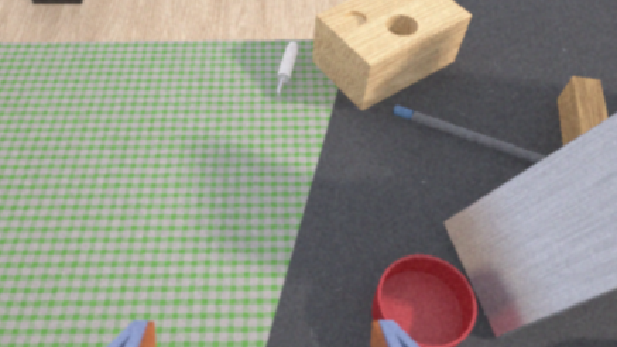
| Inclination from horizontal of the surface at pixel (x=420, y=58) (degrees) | 90 |
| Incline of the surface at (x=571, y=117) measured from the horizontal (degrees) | 90 |
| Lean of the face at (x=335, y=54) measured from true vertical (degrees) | 0 |
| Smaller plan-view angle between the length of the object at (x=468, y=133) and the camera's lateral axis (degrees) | 24 |
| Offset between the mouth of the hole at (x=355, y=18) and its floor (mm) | 4 |
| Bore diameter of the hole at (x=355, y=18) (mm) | 17 |
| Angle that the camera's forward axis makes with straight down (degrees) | 34 |
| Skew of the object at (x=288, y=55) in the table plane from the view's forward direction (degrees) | 7 |
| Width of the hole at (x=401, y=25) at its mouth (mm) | 24 |
